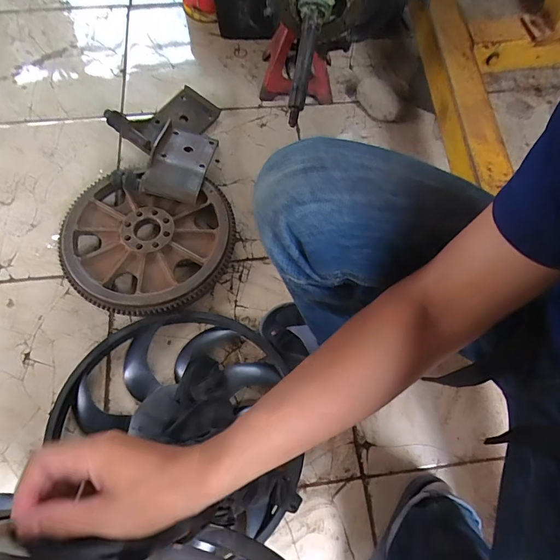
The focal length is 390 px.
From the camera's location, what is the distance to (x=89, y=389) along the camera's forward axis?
0.65 m

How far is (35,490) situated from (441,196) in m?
0.37

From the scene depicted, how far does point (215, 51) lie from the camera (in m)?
0.96

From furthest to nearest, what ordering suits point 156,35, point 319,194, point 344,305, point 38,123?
point 156,35
point 38,123
point 344,305
point 319,194

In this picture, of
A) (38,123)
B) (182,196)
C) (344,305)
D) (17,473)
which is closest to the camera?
(344,305)

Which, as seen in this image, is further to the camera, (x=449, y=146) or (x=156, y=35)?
(x=156, y=35)

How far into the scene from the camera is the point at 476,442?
63.9 centimetres

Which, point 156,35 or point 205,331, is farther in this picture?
point 156,35

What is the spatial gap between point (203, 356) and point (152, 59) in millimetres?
750

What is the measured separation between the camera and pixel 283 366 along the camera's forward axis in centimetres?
67.2

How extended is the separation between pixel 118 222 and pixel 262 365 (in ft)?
1.25

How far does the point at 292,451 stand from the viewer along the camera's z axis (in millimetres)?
309

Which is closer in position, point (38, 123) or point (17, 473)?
point (17, 473)

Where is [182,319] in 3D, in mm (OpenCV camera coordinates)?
(-173, 70, 700)

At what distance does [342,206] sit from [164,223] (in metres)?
0.51

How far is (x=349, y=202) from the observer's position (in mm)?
300

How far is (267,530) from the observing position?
0.56 metres

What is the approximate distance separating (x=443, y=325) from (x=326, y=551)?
45.5cm

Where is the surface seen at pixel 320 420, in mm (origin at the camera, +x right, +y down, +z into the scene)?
(32, 110, 308)

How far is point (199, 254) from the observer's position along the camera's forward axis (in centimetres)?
75.9

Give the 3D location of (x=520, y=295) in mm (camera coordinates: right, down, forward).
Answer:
(170, 11, 277)

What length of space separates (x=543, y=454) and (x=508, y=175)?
0.48 metres

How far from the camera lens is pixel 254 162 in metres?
0.84
